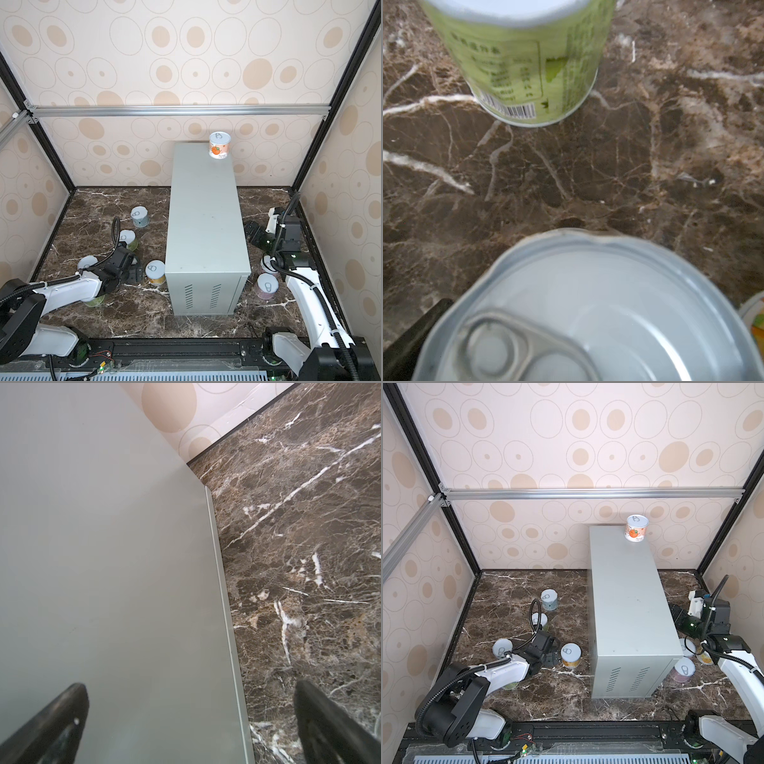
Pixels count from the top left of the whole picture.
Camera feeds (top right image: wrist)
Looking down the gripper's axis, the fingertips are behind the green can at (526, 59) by 2 cm.
